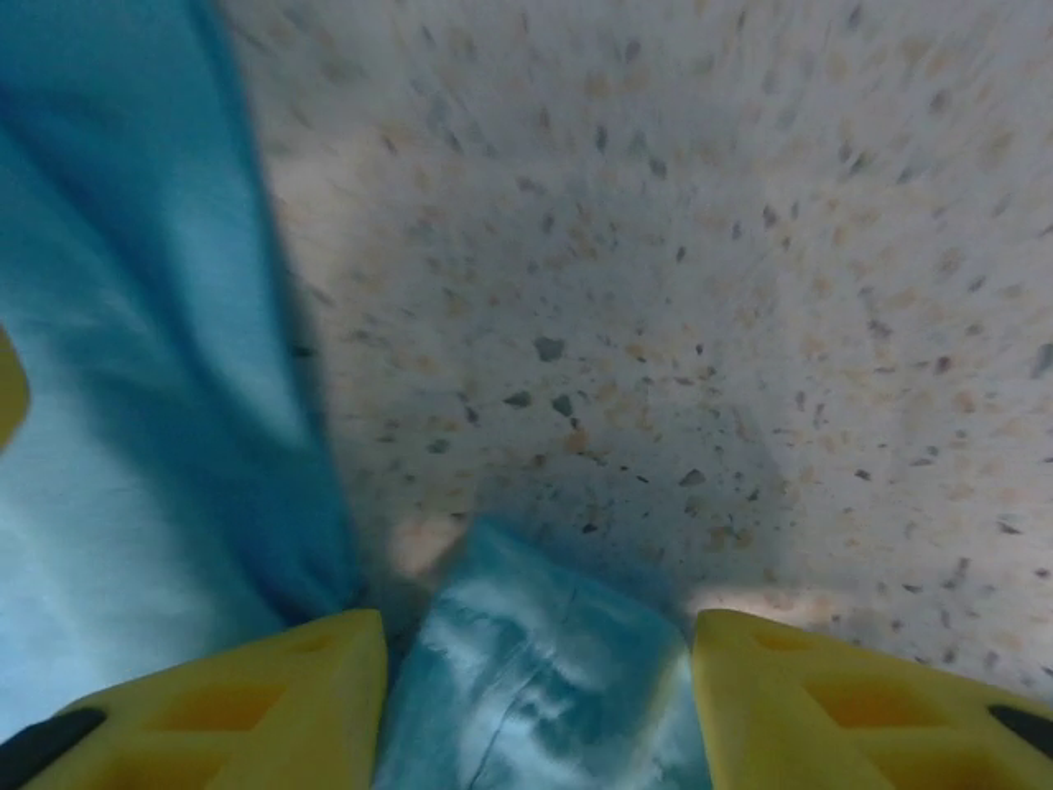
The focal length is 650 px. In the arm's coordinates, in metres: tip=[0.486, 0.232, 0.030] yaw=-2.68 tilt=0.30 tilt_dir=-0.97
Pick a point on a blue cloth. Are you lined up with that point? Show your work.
Blue cloth: at (538, 682)
Where the gripper would land: (538, 640)
Gap right in the picture ≈ 0.000 m
Gap up in the picture ≈ -0.004 m
Picture right, in the arm's axes = (cos(yaw), sin(yaw)) = (cos(-2.68), sin(-2.68)) = (-0.895, -0.445)
Picture up, in the arm's axes = (-sin(yaw), cos(yaw)) = (0.445, -0.895)
Move = gap right × picture right + gap up × picture up = 0.000 × (-0.895, -0.445) + (-0.004) × (0.445, -0.895) = (-0.002, 0.004) m
New position = tip + move = (0.486, 0.232) + (-0.002, 0.004) = (0.484, 0.236) m
Distance to move = √((-0.002)² + 0.004²) = 0.004 m
Lined up (within 0.02 m)? 0.004 < 0.02, so yes
